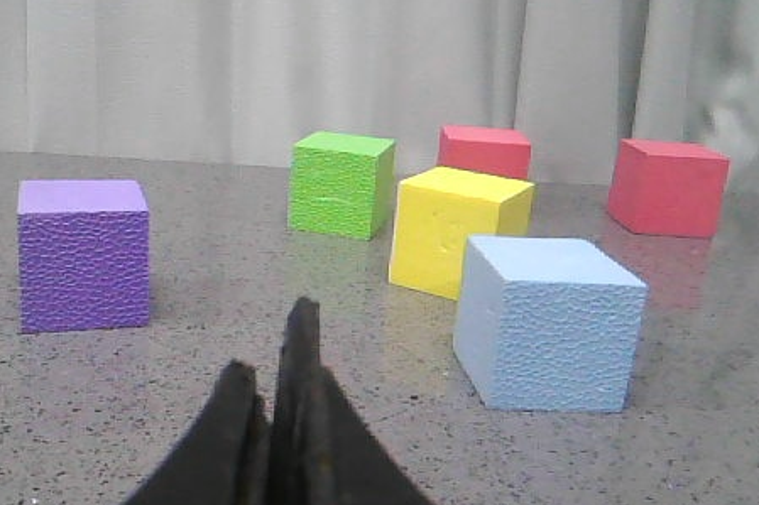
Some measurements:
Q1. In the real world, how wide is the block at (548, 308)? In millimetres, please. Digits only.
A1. 78

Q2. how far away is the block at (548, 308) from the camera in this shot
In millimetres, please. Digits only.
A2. 338

